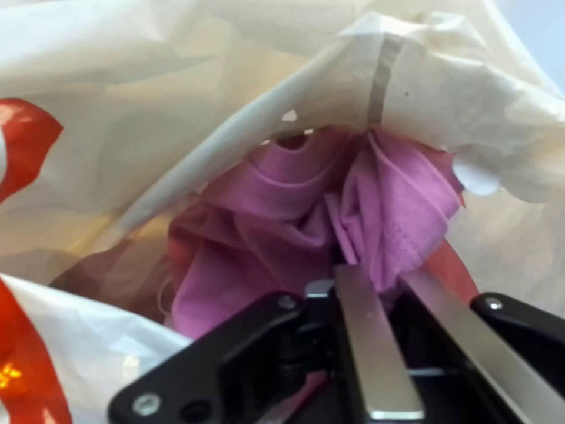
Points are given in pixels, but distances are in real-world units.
Prompt: Please give distance of pixel (164,391) from pixel (436,149).
Response: 111 mm or so.

Prompt: Please give distance of pixel (379,231) from pixel (423,357).
Response: 39 mm or so.

Prompt: Please give distance of pixel (281,397) from pixel (298,314).
Response: 24 mm or so.

